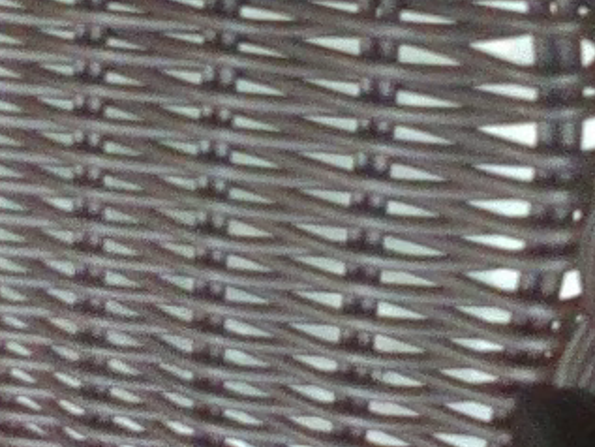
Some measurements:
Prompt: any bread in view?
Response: No, none in view.

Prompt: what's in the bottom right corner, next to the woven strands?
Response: A dark, blurry object is next to the woven strands there.

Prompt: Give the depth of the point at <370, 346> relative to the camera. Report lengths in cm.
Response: about 19.8 centimeters

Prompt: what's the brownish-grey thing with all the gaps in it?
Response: It's a woven, wicker-like surface, maybe the side of a basket or a chair.

